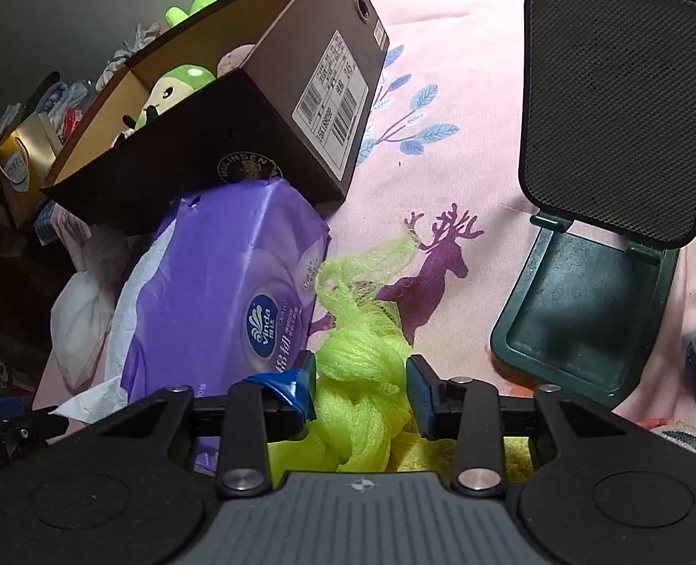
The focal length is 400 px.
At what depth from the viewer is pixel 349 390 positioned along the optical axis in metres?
0.134

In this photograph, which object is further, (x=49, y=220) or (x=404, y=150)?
(x=49, y=220)

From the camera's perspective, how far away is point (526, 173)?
13.2 centimetres

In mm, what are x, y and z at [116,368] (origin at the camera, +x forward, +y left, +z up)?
(188, 124, -47)

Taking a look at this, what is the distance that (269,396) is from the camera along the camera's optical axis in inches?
3.75

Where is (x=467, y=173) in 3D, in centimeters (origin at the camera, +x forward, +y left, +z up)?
(22.3, -7.0, 6.4)

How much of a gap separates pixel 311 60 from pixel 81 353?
1.008ft

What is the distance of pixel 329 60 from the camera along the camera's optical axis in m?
0.240

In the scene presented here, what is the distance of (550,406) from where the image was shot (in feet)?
0.251

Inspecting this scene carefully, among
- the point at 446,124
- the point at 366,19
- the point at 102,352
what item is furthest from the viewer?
the point at 102,352

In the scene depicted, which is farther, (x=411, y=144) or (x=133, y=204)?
(x=133, y=204)

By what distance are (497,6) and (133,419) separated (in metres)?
0.400

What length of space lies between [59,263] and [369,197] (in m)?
1.284

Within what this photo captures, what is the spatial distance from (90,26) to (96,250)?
36.33 inches

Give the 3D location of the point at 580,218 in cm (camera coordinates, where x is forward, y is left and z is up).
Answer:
(12.4, -8.2, 2.2)

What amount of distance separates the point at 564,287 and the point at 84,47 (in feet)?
4.288

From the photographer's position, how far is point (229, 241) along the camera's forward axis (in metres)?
0.191

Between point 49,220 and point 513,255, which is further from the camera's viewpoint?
point 49,220

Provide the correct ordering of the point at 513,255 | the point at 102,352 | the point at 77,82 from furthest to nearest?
1. the point at 77,82
2. the point at 102,352
3. the point at 513,255

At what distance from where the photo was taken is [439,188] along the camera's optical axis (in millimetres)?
230

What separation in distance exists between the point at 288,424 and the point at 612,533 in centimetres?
7.6

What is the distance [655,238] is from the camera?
104mm

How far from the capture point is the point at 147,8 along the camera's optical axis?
69.3 cm
